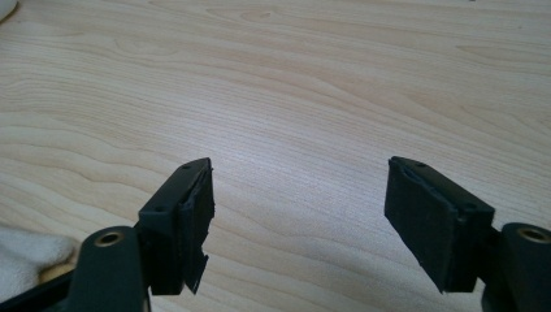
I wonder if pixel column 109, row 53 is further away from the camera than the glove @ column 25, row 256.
yes
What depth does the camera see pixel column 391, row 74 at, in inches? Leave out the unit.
7.8
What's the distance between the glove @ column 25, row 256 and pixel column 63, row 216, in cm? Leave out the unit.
2.7
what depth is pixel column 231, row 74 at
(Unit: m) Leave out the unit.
0.219
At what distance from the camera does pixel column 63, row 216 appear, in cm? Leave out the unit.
17.4
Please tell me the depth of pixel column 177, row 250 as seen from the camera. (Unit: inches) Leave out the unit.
2.7
